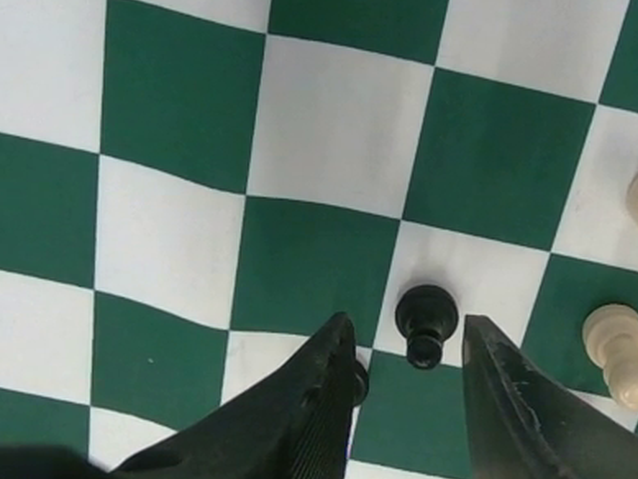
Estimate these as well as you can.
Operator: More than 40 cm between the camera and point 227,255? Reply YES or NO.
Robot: NO
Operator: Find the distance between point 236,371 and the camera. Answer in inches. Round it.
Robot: about 8 in
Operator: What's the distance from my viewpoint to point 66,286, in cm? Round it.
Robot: about 19 cm
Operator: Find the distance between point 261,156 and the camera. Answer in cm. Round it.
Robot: about 17 cm
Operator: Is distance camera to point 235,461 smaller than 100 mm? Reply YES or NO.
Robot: YES
